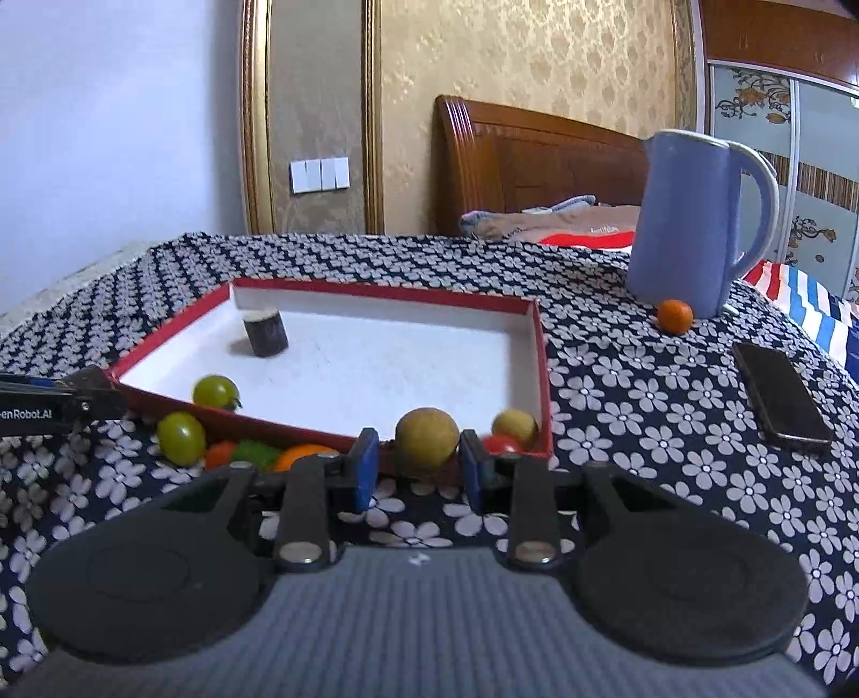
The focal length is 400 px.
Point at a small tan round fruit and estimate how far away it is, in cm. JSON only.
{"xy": [428, 432], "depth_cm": 13.9}
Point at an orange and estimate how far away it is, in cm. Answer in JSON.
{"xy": [672, 316], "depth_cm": 37.6}
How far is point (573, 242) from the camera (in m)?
1.078
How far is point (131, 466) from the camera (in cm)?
20.3
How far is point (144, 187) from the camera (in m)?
0.865
